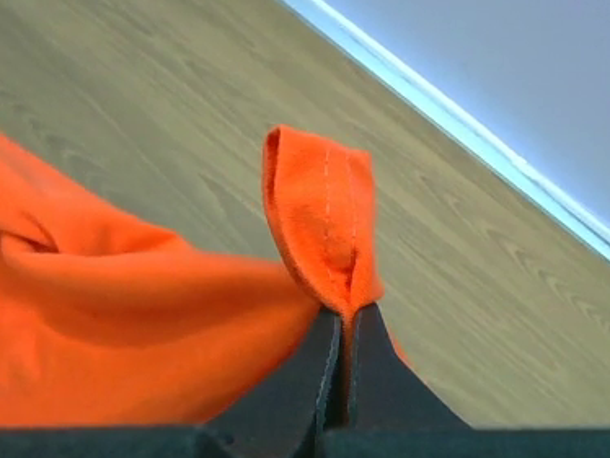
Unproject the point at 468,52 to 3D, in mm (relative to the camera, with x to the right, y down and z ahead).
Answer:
(174, -187, 670)

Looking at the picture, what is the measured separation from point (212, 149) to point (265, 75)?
0.12 m

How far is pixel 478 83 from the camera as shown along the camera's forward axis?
0.69 meters

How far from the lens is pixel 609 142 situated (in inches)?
23.82

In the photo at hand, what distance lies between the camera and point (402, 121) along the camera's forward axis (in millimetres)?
712

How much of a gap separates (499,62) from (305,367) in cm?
61.2

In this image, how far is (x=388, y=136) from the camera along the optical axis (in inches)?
27.58

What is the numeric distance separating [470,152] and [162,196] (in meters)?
0.33

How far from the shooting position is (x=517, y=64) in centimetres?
63.1

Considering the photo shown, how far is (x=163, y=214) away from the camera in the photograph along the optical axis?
0.63 metres

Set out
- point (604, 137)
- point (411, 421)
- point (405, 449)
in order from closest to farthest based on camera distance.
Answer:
point (405, 449)
point (411, 421)
point (604, 137)

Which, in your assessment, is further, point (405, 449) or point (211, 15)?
point (211, 15)

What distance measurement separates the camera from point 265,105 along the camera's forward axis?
0.70 metres

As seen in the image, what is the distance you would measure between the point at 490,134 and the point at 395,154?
0.12 metres

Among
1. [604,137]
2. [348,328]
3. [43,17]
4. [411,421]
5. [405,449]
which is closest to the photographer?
[405,449]

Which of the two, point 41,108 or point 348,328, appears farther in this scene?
point 41,108

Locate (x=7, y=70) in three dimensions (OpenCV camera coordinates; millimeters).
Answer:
(-304, -163, 696)

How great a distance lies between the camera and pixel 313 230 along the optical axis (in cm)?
15.1

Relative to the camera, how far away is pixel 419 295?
607 mm

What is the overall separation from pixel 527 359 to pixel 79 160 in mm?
470

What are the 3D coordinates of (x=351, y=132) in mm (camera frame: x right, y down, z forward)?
(51, -104, 697)

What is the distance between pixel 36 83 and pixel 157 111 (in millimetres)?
125

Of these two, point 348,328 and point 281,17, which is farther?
point 281,17
